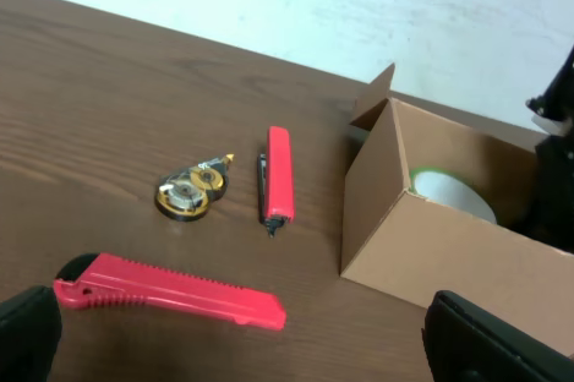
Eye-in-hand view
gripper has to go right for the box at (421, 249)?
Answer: yes
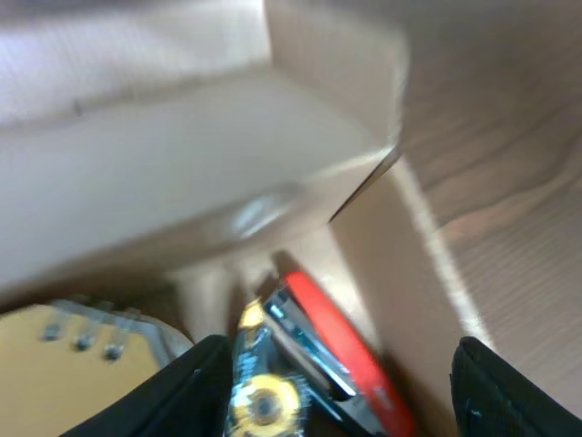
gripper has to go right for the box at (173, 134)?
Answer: no
